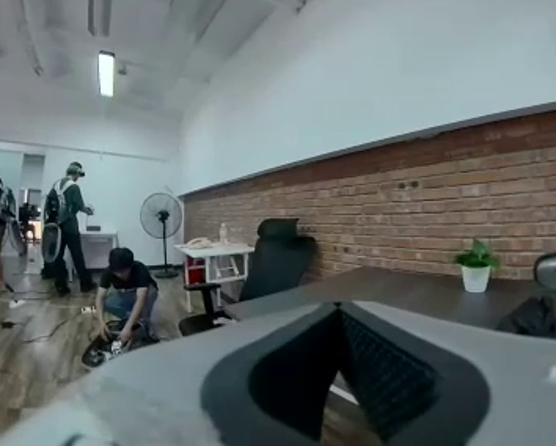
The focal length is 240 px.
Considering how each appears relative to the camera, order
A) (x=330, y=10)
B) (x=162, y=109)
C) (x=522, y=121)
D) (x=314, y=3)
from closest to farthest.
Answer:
(x=522, y=121) → (x=330, y=10) → (x=314, y=3) → (x=162, y=109)

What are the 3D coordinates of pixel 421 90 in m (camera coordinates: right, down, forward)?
(0.601, -0.559, 0.782)

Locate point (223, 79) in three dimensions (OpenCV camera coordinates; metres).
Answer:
(-0.733, -1.729, 2.610)

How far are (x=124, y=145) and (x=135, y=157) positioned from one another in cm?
27.5

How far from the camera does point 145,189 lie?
3857mm

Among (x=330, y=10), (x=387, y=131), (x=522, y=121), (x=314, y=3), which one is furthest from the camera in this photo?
(x=314, y=3)

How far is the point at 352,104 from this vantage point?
3.600 ft

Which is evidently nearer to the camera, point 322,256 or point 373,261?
point 373,261

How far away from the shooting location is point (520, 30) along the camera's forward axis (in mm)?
393

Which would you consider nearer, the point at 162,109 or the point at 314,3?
the point at 314,3

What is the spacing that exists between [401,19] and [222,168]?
7.006ft

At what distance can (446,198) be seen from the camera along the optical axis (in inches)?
34.32

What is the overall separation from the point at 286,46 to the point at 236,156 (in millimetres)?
1096

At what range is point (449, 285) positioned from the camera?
30.83 inches

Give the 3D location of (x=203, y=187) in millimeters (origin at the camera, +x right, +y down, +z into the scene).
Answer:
(-961, -432, 3031)

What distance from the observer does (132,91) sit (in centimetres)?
350.7

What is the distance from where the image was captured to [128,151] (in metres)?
3.638

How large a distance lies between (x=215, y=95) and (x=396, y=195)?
8.828 feet

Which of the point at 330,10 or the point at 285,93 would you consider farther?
the point at 285,93

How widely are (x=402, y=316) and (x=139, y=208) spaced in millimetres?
4425

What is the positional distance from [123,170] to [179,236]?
144.8 centimetres

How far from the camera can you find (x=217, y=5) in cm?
174.1

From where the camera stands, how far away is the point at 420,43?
0.740m
